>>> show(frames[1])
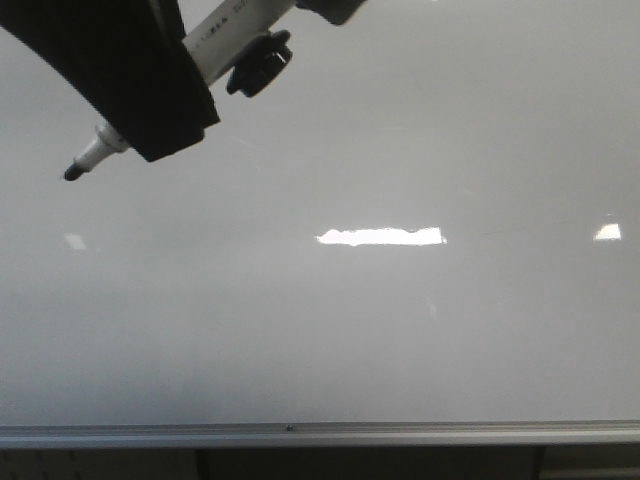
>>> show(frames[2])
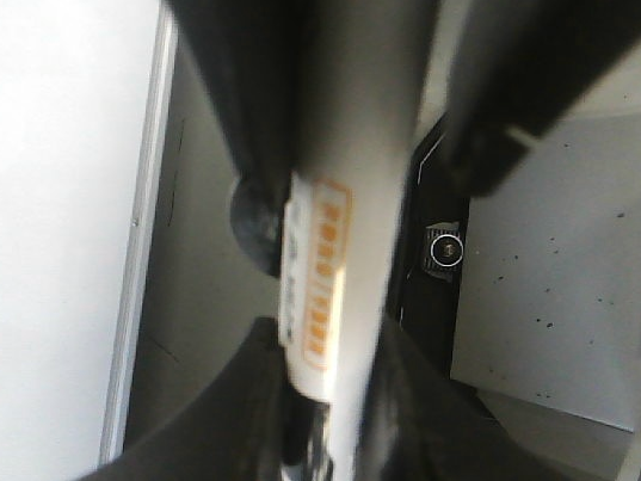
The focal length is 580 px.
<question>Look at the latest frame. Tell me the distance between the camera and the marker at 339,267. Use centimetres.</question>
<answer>7.9 centimeters.</answer>
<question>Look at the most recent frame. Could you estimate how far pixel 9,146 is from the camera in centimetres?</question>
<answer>32.0 centimeters.</answer>
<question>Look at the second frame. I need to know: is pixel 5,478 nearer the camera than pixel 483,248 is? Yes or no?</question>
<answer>Yes.</answer>
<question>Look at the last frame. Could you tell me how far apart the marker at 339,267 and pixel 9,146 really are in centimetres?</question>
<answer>30.0 centimeters.</answer>
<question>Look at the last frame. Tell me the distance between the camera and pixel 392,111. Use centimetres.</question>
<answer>6.5 centimeters.</answer>
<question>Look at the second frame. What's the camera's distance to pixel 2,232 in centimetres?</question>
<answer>32.3 centimeters.</answer>
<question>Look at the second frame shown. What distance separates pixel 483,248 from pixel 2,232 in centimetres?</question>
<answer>62.2 centimeters.</answer>
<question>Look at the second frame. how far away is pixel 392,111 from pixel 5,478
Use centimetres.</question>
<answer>36.4 centimeters.</answer>
